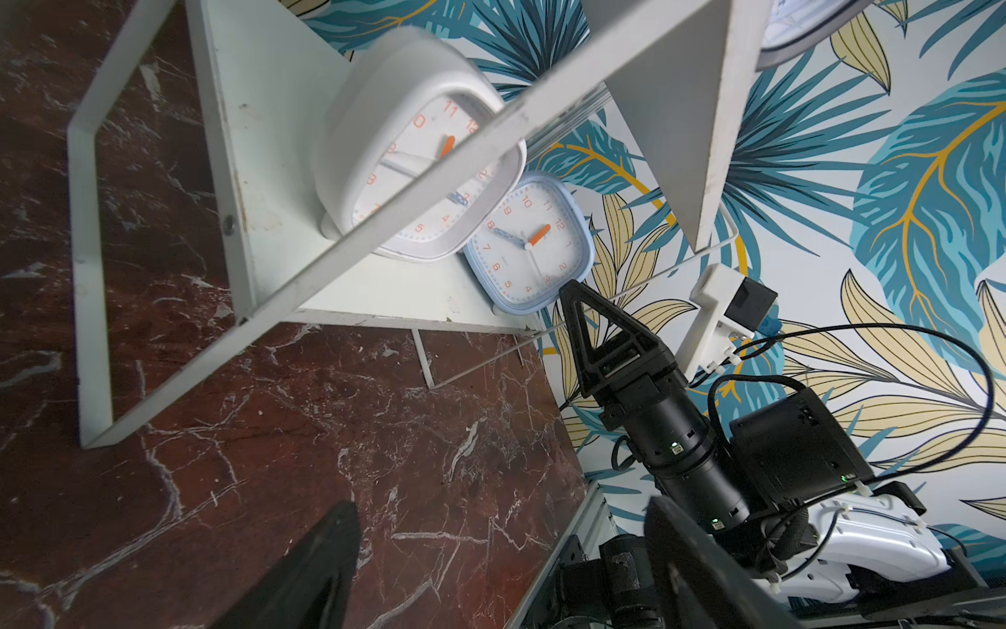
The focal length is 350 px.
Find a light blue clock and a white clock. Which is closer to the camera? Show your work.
Light blue clock: at (528, 250), depth ≈ 28.9 cm
White clock: at (417, 99), depth ≈ 13.1 cm
Depths: 13.1 < 28.9
Closer: white clock
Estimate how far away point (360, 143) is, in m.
0.138
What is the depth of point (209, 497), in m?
0.222
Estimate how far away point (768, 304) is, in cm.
25.5
